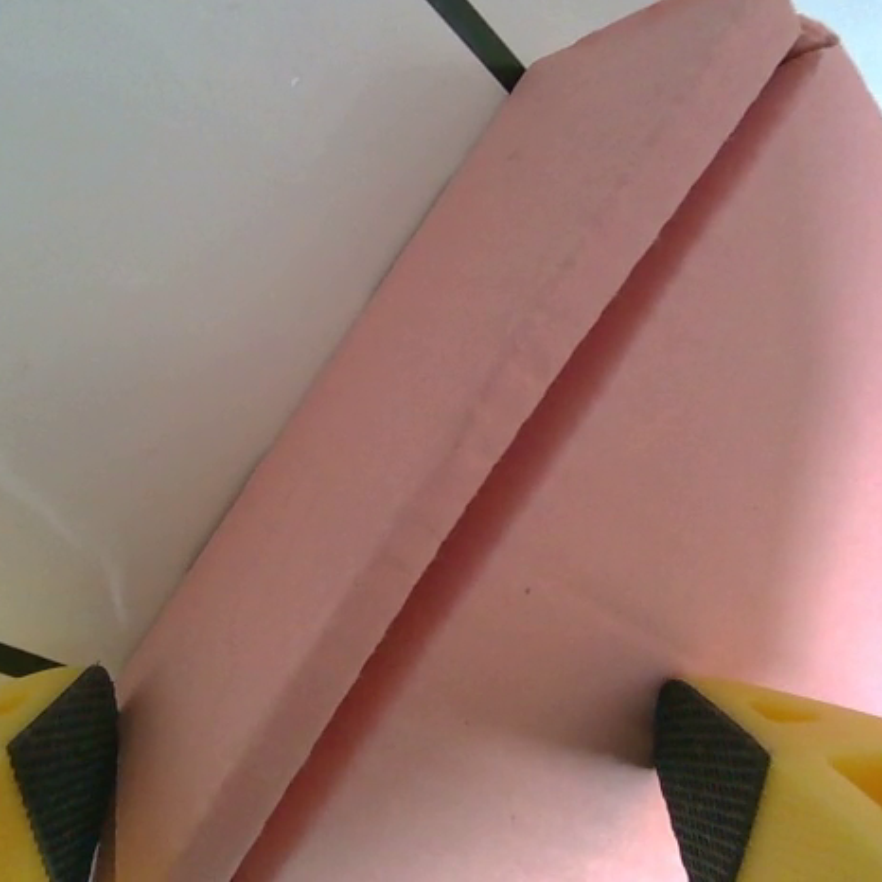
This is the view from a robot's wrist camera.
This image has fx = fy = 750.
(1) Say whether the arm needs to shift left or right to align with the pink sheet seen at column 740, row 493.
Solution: right
